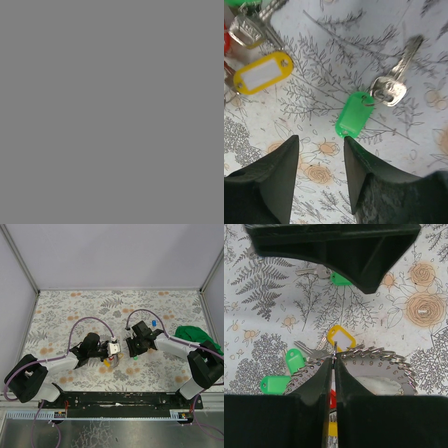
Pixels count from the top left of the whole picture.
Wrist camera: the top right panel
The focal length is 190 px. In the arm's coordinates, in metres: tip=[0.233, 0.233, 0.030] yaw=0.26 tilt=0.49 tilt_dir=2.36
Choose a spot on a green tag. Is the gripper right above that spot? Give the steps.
Green tag: at (354, 114)
Going straight down, the gripper lands at: (328, 125)
Gap right in the picture ≈ 0.023 m
Gap up in the picture ≈ 0.017 m
Picture right, in the arm's axes = (cos(yaw), sin(yaw)) = (cos(0.26), sin(0.26)) = (0.966, 0.257)
Picture up, in the arm's axes = (-sin(yaw), cos(yaw)) = (-0.257, 0.966)
Move = gap right · picture right + gap up · picture up = 0.023 · (0.966, 0.257) + 0.017 · (-0.257, 0.966) = (0.018, 0.022) m
Target = tip + move = (0.233, 0.233) + (0.018, 0.022) = (0.251, 0.255) m
Distance to move = √(0.018² + 0.022²) = 0.028 m
Lined up (within 0.02 m)? 0.028 ≥ 0.02, so no
